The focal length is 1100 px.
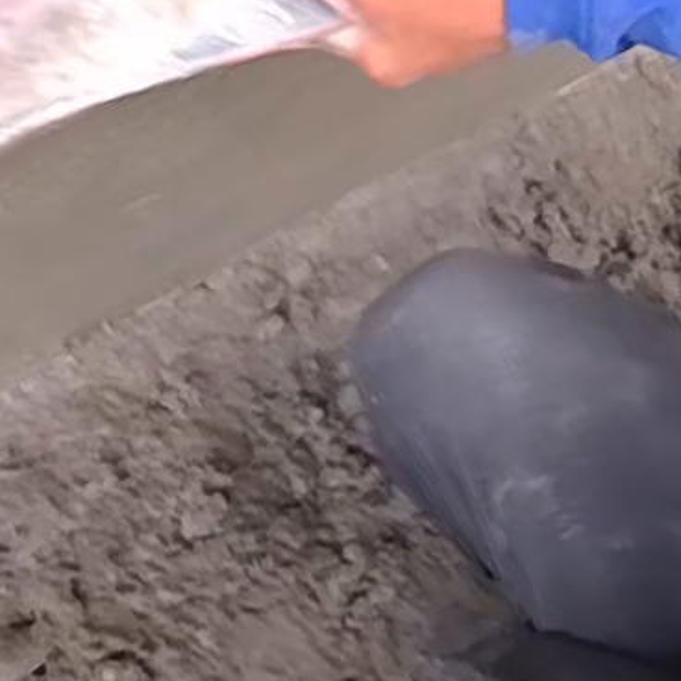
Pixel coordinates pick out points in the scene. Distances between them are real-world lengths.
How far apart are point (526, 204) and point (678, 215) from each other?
0.427 feet

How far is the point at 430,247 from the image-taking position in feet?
3.13

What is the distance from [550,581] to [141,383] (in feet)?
1.54

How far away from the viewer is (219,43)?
388 millimetres

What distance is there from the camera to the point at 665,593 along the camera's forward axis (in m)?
0.52

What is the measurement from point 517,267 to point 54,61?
287 millimetres

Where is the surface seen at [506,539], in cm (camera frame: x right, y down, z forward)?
(8.0, 9.4, 55.3)

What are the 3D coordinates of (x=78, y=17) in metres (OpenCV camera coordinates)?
(-0.095, -0.117, 0.384)

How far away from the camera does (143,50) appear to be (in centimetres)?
38.4

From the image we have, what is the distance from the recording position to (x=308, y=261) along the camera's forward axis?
943 mm

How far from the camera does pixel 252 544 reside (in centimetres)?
83.4

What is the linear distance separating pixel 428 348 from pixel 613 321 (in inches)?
3.79

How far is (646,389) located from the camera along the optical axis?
546 mm

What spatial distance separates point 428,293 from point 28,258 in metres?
0.27

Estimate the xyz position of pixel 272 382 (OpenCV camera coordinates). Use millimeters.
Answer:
(-57, 32, 923)

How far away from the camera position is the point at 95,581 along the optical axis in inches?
33.44

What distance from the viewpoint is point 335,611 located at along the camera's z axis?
83.0 cm
